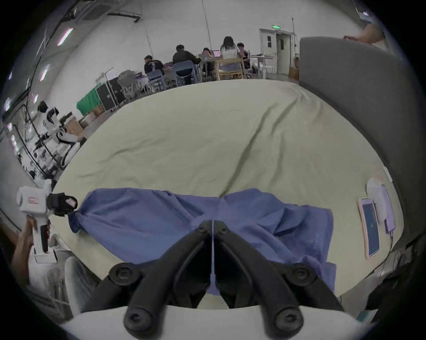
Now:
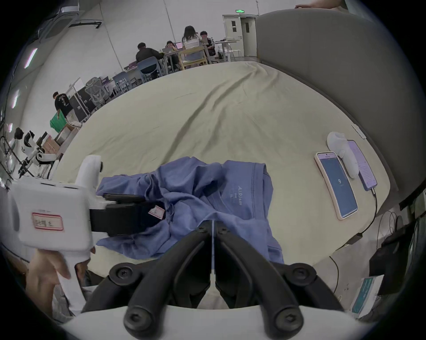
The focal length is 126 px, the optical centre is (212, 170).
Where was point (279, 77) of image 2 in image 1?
[323, 107]
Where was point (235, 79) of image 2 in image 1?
[284, 102]
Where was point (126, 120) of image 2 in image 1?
[167, 123]
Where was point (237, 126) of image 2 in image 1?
[298, 161]
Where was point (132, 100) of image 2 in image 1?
[171, 101]
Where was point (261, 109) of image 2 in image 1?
[315, 143]
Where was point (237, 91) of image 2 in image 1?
[289, 117]
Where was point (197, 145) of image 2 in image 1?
[262, 175]
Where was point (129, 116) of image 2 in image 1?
[170, 119]
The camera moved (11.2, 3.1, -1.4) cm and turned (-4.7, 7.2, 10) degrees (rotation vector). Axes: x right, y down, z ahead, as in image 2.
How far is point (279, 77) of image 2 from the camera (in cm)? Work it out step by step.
Match in image 1: (323, 107)
Lens distortion: too large to triangulate
Depth ≈ 53.4 cm
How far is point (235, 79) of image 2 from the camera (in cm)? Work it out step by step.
Match in image 1: (284, 102)
Lens distortion: too large to triangulate
Depth ≈ 54.1 cm
